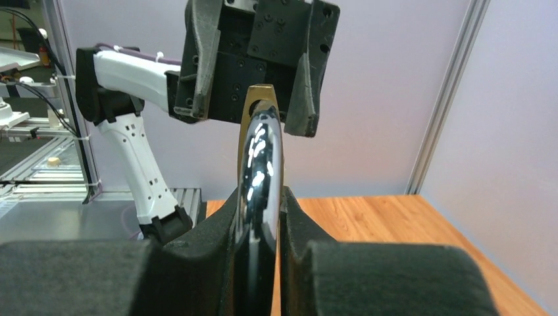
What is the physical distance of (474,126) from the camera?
2.508 ft

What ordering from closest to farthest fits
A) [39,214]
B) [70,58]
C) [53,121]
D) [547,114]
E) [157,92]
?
[157,92] < [547,114] < [70,58] < [39,214] < [53,121]

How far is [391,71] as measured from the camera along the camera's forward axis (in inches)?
31.43

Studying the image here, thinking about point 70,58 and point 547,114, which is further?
point 70,58

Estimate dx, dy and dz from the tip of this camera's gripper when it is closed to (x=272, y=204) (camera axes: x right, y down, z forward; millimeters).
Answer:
(5, -6, -68)

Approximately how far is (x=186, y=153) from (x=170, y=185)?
12.2 centimetres

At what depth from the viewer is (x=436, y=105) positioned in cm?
86.4

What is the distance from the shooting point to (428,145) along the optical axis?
909 mm

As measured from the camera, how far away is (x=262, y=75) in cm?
21.5

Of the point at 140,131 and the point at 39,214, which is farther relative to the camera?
the point at 39,214

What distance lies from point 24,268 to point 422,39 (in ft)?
3.01

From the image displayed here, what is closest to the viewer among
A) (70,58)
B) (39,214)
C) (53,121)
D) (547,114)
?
(547,114)

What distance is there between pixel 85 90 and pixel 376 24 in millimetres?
680

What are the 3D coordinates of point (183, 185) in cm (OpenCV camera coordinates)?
(-28.6, 9.1, 86.7)

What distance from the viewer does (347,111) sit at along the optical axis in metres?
0.83

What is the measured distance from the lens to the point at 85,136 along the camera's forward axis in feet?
2.39

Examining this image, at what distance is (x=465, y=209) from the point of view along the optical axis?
78.7cm

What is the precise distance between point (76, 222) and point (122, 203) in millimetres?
114

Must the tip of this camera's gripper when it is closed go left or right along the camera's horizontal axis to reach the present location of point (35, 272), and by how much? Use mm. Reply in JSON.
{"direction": "left", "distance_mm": 21}

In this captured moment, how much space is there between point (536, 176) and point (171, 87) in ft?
2.48

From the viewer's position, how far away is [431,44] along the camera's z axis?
2.564ft

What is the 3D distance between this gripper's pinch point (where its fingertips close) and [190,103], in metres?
0.10

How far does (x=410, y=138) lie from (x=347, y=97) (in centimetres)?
27.2

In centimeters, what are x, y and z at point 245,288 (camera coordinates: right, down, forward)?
(-0.8, 3.5, 7.4)

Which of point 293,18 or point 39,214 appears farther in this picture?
point 39,214

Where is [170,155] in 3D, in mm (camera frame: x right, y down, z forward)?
(-305, -2, 816)

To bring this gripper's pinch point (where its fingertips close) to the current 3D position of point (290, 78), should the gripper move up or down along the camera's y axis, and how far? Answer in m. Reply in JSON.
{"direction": "up", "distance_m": 0.081}
